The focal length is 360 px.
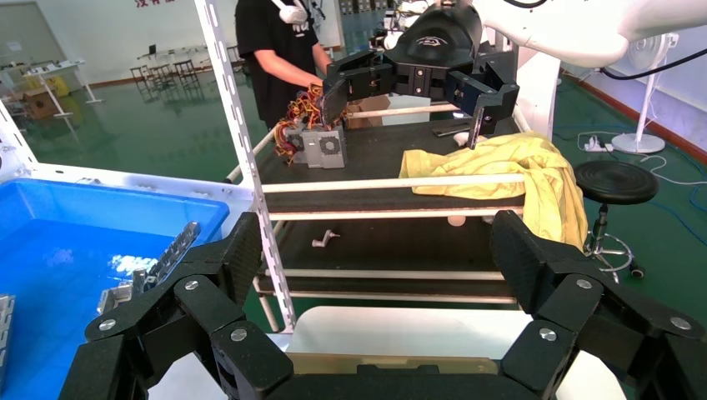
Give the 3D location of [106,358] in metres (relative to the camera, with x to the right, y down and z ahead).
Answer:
(-0.056, 0.035, 0.081)

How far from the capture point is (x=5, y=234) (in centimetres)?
54.2

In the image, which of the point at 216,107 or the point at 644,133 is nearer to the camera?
the point at 644,133

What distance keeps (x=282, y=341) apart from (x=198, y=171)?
3.421m

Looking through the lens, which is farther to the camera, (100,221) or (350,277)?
(350,277)

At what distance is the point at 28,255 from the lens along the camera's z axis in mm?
515

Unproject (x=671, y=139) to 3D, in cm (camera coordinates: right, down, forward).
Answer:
(333.2, -68.2, 377.6)

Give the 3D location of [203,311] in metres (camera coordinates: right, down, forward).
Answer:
(-0.040, 0.028, 0.094)

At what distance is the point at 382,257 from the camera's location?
145.4 cm

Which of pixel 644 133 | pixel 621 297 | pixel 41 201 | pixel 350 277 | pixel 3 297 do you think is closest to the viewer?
pixel 621 297

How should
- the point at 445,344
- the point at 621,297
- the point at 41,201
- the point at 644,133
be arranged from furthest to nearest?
the point at 644,133
the point at 445,344
the point at 41,201
the point at 621,297

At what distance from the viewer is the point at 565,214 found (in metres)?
1.111

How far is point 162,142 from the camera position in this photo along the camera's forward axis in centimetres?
436.9

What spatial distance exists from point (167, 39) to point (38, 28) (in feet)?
6.220

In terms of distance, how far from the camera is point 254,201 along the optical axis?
0.641m

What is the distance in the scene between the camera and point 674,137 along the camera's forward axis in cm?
374.5

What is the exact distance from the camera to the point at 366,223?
5.448ft

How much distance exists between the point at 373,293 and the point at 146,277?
38.39 inches

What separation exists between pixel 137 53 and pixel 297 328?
22.265 ft

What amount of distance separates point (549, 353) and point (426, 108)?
1688 millimetres

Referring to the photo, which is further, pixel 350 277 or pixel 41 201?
pixel 350 277

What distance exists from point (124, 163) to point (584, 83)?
20.625 feet

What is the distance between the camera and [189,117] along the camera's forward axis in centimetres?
504.8
